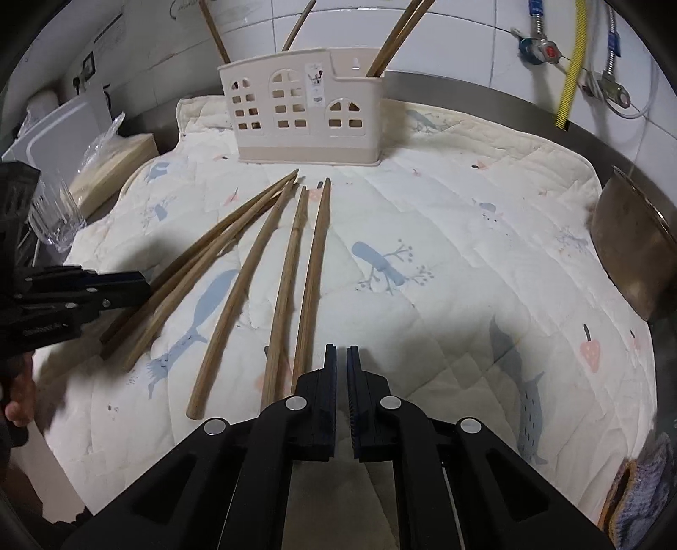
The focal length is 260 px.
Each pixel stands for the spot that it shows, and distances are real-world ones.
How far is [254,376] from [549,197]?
389mm

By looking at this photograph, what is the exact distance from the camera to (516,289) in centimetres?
15.5

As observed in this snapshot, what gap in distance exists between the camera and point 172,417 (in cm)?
10.9

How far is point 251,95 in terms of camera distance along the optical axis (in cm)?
22.8

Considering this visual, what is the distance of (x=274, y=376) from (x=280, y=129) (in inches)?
10.55

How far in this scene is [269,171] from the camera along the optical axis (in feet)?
0.920

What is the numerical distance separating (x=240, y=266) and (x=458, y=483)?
0.583ft

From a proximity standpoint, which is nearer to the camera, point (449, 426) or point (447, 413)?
point (449, 426)

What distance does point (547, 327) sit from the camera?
0.436ft

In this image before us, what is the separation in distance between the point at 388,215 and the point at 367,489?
0.195m

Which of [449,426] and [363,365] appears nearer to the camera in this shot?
[449,426]

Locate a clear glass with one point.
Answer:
[57, 216]

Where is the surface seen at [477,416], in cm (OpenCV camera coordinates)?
(7.0, 6.4, 10.5)

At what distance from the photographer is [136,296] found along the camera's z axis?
148mm

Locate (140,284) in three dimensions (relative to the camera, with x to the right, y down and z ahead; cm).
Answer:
(-14.3, -0.2, 14.9)

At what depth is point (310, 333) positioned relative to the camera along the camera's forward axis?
143 millimetres

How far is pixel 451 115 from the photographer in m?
0.277

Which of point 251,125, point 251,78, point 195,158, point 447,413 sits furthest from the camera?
point 195,158
